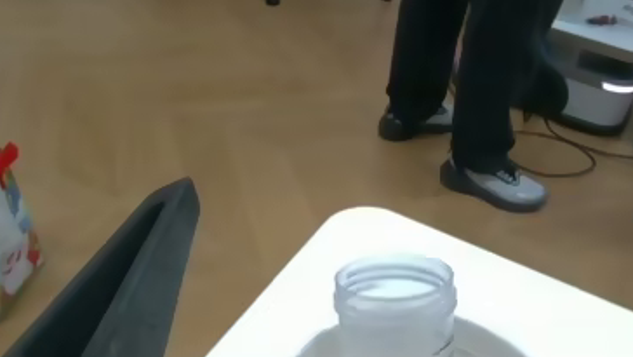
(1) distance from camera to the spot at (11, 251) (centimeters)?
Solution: 107.5
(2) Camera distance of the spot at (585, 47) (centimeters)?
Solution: 157.0
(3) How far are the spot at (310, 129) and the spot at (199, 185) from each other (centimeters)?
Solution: 37.4
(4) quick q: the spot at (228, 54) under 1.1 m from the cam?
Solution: No.
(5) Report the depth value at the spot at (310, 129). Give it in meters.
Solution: 1.618
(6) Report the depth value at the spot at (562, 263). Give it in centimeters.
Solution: 124.4
